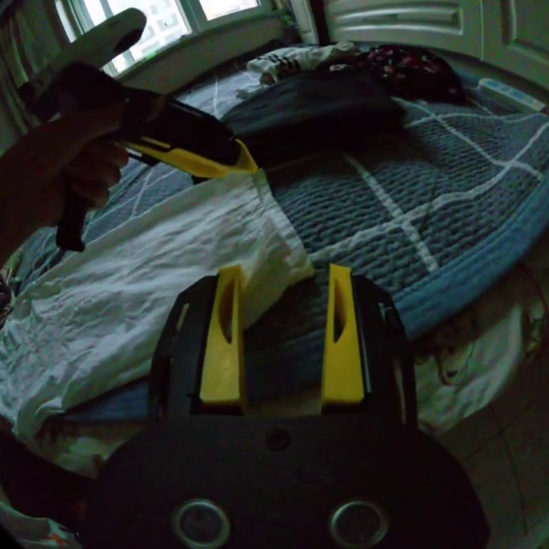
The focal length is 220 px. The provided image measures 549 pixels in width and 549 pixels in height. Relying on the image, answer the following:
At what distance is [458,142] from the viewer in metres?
0.253

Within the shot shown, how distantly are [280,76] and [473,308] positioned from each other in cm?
79.4

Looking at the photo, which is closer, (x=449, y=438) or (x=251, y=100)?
(x=449, y=438)

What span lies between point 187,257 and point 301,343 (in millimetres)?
194

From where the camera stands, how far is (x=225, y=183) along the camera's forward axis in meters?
0.358

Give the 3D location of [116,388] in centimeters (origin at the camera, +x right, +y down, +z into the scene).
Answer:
(-20.8, 14.6, 22.5)

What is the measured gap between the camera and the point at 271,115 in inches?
14.01

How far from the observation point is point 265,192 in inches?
12.34

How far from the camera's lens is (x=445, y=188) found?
224 mm

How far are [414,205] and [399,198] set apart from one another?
0.072 feet

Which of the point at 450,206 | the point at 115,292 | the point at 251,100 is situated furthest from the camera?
the point at 251,100

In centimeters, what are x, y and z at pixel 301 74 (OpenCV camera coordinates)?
(5.4, -49.2, 41.1)

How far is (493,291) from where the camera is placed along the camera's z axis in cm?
16.2

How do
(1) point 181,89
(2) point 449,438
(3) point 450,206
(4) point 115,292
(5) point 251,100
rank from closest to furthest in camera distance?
1. (2) point 449,438
2. (3) point 450,206
3. (4) point 115,292
4. (5) point 251,100
5. (1) point 181,89

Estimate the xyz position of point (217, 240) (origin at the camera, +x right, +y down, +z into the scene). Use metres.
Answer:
(-0.077, -0.045, 0.290)

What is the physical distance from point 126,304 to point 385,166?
42.0cm

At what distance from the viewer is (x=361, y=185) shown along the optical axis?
0.893ft

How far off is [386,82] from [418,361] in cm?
61.4

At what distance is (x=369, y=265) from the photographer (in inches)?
8.41

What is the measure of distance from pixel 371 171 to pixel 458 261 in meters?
0.177

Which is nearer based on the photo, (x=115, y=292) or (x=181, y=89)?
(x=115, y=292)

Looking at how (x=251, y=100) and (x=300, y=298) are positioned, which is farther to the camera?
(x=251, y=100)

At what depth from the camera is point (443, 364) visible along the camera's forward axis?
0.520 feet
